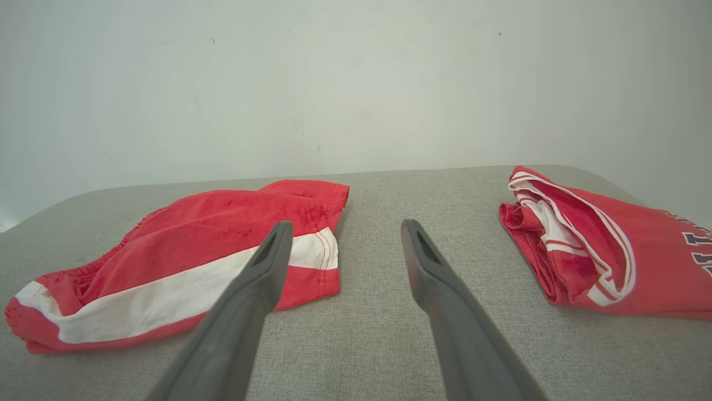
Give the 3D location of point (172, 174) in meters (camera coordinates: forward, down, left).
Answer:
(0.719, -0.127, 0.489)

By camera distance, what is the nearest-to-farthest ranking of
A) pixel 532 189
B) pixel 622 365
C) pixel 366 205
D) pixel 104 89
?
pixel 622 365, pixel 532 189, pixel 366 205, pixel 104 89

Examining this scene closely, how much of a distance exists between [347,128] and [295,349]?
1.696 feet

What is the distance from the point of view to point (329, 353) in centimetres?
20.4

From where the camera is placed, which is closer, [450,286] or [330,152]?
[450,286]

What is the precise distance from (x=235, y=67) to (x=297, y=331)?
1.931 ft

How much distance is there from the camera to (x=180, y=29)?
54.6 centimetres

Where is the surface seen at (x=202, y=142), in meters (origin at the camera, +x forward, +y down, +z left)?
(0.668, -0.195, 0.379)

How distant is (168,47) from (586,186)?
82.7cm

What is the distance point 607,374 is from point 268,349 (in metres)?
0.240

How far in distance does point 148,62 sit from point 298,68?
34.1 centimetres

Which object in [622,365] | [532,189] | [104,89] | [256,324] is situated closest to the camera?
[256,324]

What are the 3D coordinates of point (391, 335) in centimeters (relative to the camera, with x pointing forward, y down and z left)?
(20.9, 8.8, -2.8)

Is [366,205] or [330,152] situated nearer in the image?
[366,205]

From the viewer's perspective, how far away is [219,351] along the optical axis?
0.060m

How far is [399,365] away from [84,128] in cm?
94.1

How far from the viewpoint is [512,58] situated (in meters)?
0.521

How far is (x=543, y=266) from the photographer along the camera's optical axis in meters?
0.236

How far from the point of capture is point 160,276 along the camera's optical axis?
0.703 ft

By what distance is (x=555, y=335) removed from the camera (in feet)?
0.646

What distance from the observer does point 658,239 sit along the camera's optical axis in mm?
225

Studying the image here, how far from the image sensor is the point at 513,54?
51.8cm
